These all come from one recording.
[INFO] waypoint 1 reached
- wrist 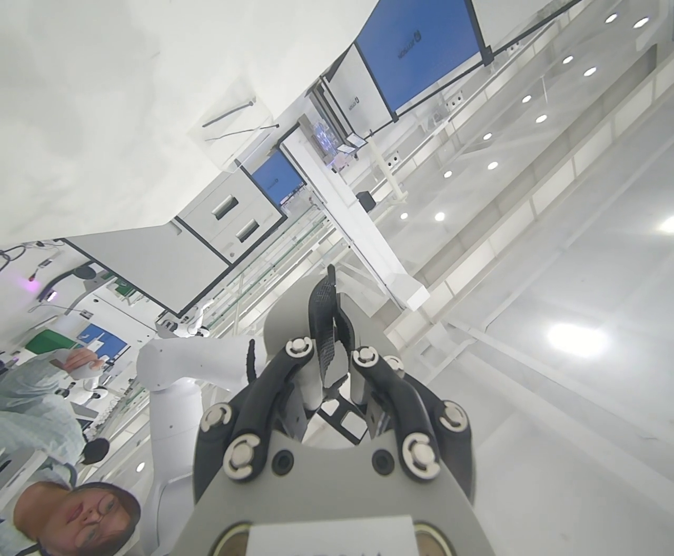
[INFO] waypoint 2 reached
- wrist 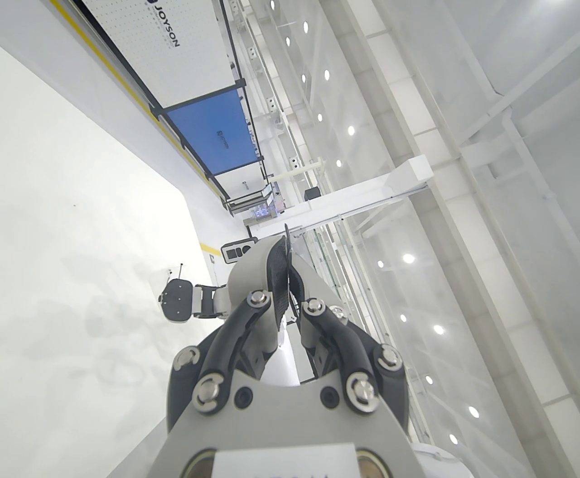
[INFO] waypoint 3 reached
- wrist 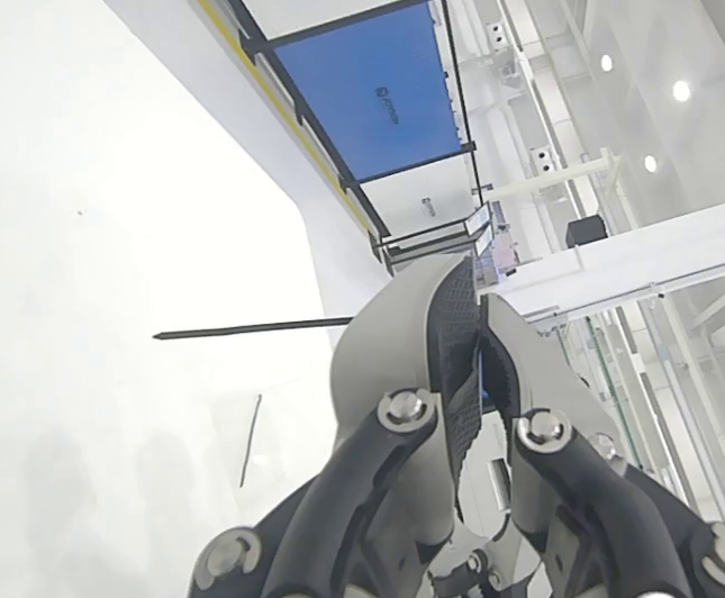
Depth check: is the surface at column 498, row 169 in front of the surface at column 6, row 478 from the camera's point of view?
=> no
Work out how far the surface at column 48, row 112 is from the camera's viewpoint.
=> 38 cm
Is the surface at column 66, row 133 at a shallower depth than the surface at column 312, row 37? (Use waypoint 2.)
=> yes
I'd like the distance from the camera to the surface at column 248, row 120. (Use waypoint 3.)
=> 223 cm
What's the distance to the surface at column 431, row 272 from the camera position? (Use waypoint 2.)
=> 327 cm
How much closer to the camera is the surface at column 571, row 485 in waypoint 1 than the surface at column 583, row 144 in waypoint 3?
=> 297 cm
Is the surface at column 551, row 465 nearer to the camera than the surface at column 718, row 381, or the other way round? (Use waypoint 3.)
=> the surface at column 551, row 465
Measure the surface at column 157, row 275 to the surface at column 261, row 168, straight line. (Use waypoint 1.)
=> 265 cm
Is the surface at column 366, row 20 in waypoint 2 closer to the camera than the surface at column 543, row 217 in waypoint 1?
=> yes
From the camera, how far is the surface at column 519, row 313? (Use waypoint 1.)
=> 300 cm
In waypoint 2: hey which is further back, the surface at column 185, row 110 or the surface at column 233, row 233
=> the surface at column 233, row 233
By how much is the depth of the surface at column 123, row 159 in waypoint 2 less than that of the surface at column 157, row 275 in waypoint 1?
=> 49 cm
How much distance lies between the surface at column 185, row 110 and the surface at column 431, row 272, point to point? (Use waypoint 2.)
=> 394 cm
